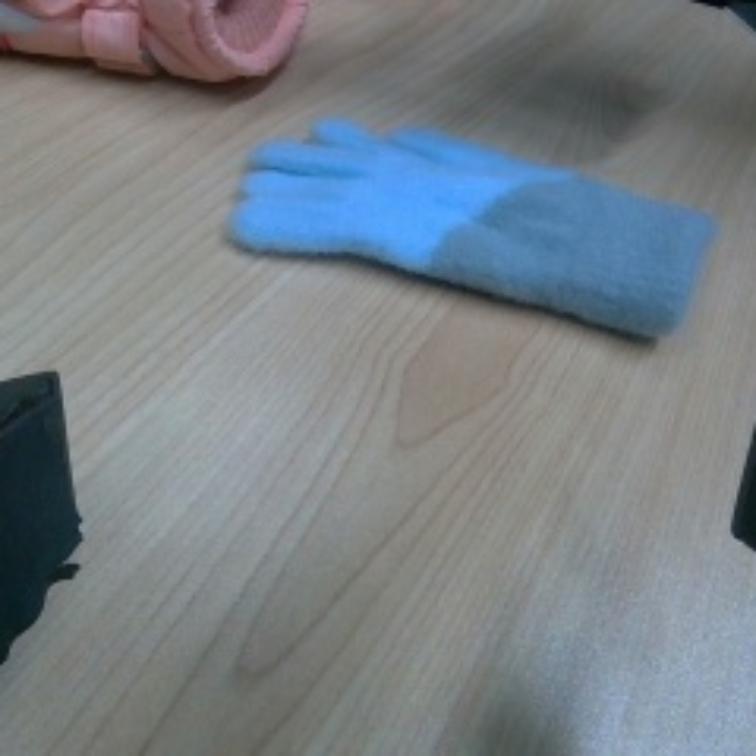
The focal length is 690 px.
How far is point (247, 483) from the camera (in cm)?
14.1
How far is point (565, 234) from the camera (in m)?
0.19
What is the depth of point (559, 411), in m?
0.16
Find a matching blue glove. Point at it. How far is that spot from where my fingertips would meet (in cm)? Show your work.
Where the fingertips would meet: at (398, 423), depth ~ 11.4 cm
Matching blue glove: at (477, 222), depth ~ 19.0 cm
Forward = object depth - fingertip depth = 19.0 - 11.4 = 7.6 cm
Right of the fingertips ~ 2.8 cm
Down from the fingertips ~ -5.1 cm
Total distance = sqrt(forward**2 + right**2 + down**2) = sqrt(7.6**2 + 2.8**2 + (-5.1)**2) = 9.6 cm
